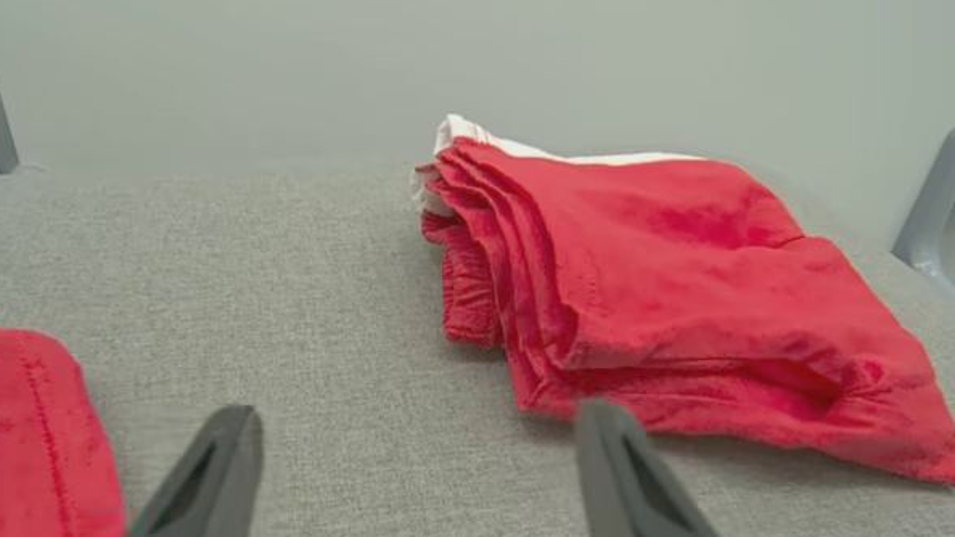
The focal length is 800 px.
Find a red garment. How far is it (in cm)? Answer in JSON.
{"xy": [650, 288], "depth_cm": 24.7}
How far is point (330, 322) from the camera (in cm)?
29.1
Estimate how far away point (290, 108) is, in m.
0.689
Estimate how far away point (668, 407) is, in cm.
23.9
